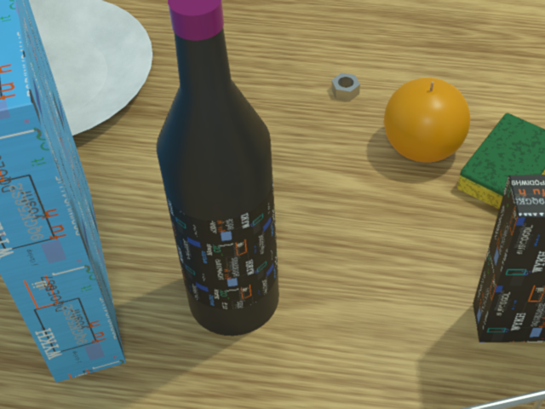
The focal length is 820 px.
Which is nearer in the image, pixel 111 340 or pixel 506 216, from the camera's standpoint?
pixel 506 216

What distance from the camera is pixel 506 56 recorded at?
87.0cm

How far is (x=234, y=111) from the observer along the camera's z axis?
1.662 feet

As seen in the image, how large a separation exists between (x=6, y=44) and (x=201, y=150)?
0.417ft

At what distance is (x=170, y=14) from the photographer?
0.457 meters

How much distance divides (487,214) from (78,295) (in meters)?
0.371

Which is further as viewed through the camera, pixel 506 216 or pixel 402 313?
pixel 402 313

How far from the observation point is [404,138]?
0.738 metres

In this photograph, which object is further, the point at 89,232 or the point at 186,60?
the point at 89,232

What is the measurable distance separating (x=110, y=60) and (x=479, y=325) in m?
0.480

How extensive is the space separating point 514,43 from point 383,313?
0.380 metres

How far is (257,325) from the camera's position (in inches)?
26.11

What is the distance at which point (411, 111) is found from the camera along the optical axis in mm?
728

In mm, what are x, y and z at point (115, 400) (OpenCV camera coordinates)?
(-120, 150, 633)

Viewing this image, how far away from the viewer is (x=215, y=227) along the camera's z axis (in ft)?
1.820

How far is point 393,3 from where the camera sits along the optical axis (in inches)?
36.80

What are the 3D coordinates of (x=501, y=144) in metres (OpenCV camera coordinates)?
(0.214, -0.056, 0.754)
